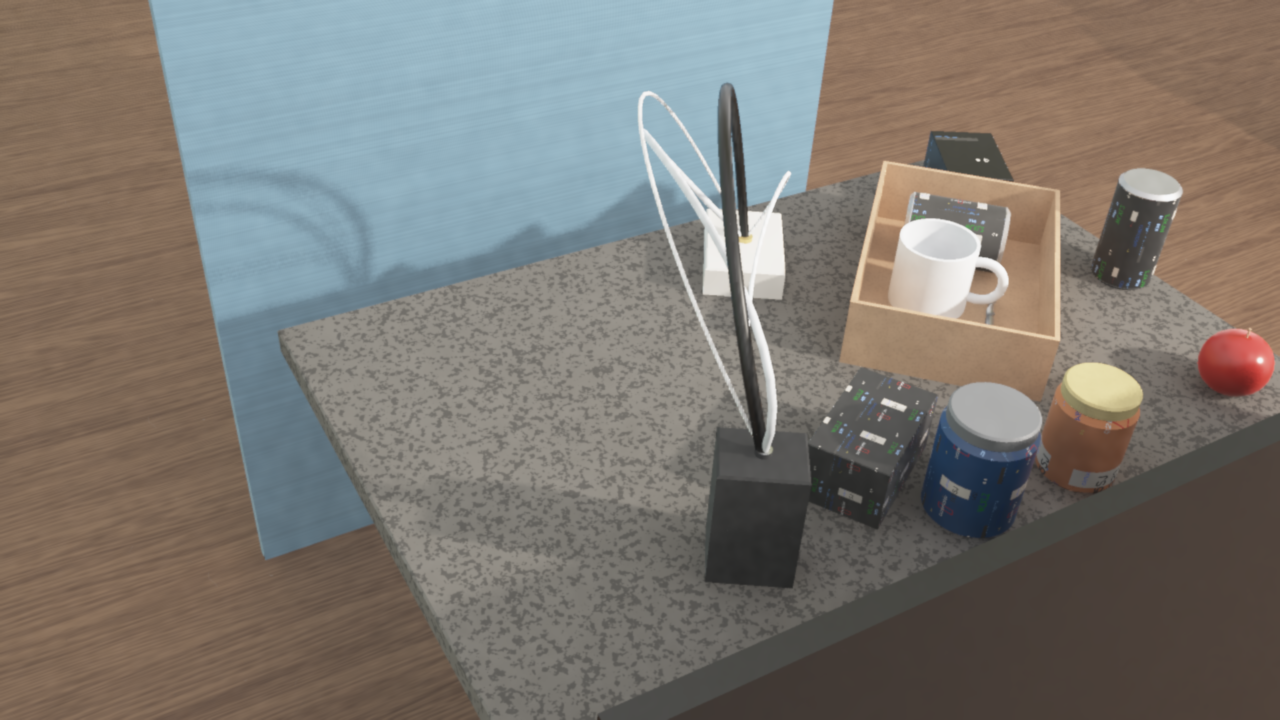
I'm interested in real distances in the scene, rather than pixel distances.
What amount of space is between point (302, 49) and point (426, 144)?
0.212m

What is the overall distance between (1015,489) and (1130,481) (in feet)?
0.751

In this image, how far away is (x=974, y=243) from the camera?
4.267 ft

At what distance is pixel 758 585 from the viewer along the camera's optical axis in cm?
100.6

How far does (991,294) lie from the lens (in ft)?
4.268

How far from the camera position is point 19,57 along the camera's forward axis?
124.66 inches

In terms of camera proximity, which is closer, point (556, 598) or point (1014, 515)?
point (556, 598)

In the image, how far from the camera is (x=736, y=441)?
96.8 centimetres

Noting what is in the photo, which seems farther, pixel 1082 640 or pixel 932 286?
pixel 932 286

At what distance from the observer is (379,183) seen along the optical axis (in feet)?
5.215

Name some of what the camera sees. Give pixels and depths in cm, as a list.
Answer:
- mug [939,277]: 127.3 cm

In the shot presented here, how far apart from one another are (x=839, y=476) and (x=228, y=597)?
1098 mm

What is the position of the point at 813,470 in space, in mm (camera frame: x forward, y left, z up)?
(1066, -150, -96)

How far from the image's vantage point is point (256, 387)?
5.485ft

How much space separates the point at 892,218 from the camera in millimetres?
1472

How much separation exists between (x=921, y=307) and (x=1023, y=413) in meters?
0.298

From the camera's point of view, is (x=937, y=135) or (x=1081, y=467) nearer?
(x=1081, y=467)

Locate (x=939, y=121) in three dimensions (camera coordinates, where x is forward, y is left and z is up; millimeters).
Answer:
(3119, -758, 603)
